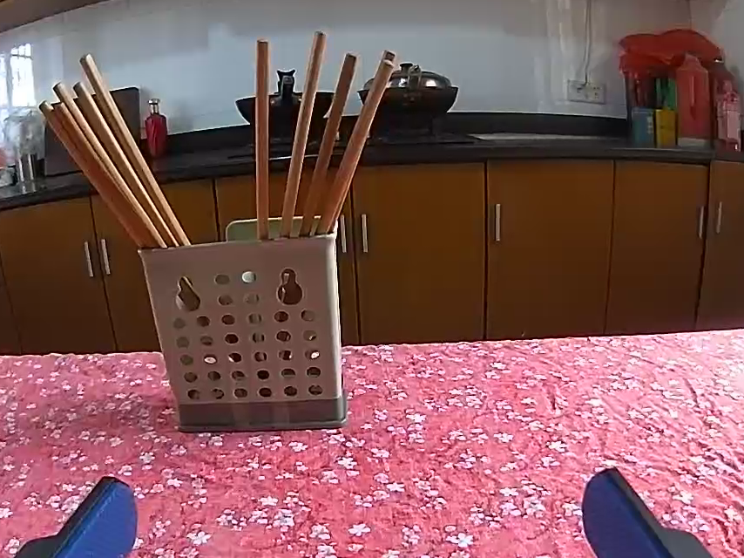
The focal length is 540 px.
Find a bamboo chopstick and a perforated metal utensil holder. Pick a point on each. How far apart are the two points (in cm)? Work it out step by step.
Bamboo chopstick: at (136, 153), depth ≈ 30.1 cm
Perforated metal utensil holder: at (247, 322), depth ≈ 35.6 cm
Offset across the image ≈ 12.2 cm
Depth offset = 35.6 - 30.1 = 5.5 cm
Distance = √(offset across the image² + depth offset²) = √(12.2² + 5.5²) = 13.4 cm
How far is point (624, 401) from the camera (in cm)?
39.4
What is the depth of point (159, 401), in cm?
43.2
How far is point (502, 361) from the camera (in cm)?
47.7
